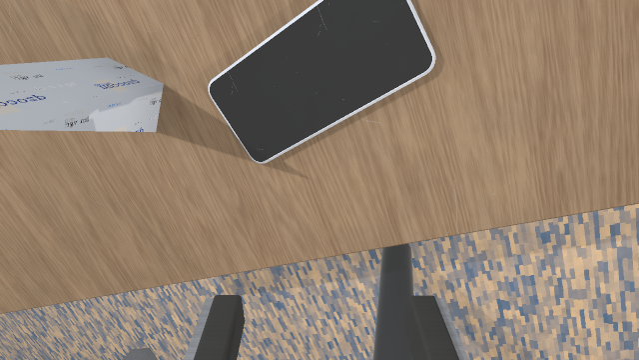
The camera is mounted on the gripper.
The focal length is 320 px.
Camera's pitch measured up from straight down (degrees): 27
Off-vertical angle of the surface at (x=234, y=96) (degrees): 90
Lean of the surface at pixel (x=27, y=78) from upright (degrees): 0
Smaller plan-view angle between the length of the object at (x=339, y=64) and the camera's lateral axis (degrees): 32
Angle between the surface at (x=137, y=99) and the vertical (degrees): 0
